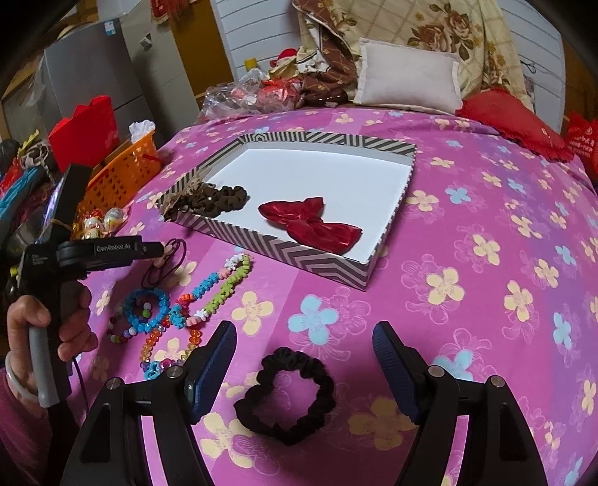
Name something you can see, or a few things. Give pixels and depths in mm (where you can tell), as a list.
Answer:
- green-and-pink bead strand (224, 287)
- orange-bead strand (176, 347)
- black scrunchie (286, 399): 140 mm

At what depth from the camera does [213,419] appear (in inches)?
5.34

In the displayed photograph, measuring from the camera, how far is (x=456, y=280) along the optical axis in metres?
0.17

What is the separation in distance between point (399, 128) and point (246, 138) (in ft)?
1.00

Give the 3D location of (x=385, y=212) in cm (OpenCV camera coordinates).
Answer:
(9.2, -5.9, 23.4)

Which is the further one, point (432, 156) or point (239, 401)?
point (432, 156)

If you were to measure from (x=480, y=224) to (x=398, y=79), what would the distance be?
732 mm

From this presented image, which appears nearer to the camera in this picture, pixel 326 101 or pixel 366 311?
pixel 366 311

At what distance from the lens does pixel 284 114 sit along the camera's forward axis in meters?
0.60

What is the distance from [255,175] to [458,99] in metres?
0.79

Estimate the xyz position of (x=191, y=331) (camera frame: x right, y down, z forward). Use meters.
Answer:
(-0.097, 0.058, 0.184)

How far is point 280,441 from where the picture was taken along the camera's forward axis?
0.12 metres

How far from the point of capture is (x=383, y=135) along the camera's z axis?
1.195 ft

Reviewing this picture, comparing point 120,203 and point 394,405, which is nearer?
point 394,405

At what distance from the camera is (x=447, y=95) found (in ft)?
1.68

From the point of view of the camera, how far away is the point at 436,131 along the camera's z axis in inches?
14.31

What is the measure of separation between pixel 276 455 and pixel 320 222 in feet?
0.65

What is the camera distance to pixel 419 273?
182mm
